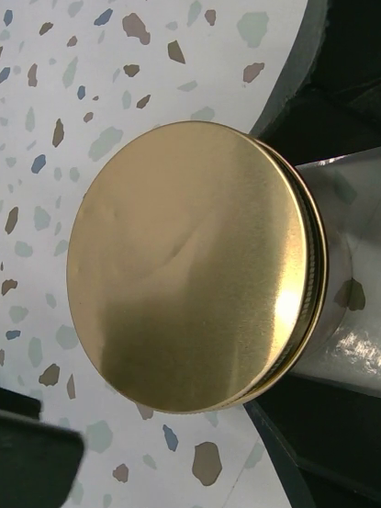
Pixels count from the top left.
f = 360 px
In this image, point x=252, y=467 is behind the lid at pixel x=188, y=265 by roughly 52 mm.
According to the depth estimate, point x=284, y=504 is 140 mm from the camera.
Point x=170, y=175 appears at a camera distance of 101 mm.
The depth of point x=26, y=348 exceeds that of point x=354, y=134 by 124 mm.
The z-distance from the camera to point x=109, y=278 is 110 mm.
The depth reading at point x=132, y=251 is 106 mm.
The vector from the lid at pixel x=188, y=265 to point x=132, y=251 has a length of 20 mm.
